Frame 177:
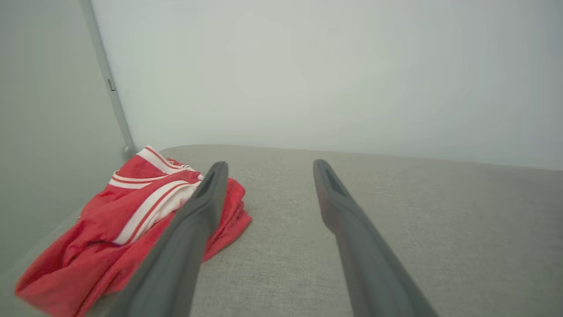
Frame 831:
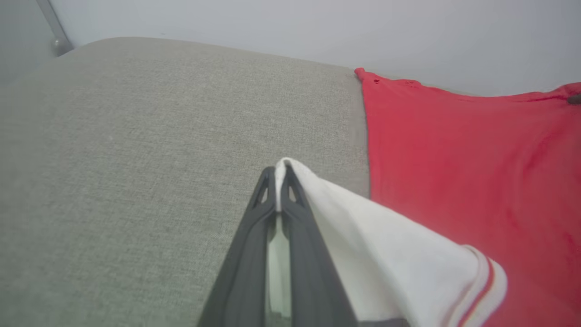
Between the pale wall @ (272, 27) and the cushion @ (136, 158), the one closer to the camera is the cushion.
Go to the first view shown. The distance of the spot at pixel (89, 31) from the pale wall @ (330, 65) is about 0.678m.
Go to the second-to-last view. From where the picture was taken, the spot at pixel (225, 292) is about 0.206m away.
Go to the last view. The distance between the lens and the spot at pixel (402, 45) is 0.508m.
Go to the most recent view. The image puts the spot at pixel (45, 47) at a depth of 0.514m.
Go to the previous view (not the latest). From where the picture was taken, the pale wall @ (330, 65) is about 0.576m away.
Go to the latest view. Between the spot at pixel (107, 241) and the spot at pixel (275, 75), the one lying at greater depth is the spot at pixel (275, 75).
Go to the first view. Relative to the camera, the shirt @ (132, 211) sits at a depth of 0.225m.
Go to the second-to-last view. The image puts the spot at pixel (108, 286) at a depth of 0.184m.
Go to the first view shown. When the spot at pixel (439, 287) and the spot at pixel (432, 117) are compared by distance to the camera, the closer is the spot at pixel (439, 287).
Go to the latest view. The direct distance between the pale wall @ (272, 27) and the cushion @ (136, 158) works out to 0.450m.
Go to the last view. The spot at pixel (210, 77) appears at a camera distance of 0.282m.
